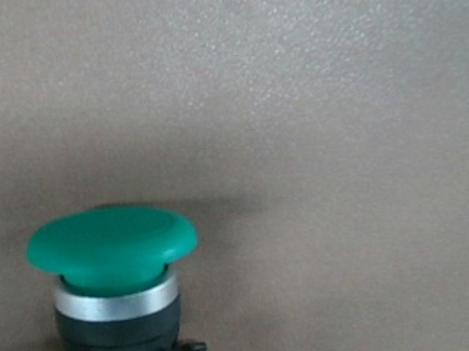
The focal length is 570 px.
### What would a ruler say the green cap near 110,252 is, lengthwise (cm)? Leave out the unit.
3.8

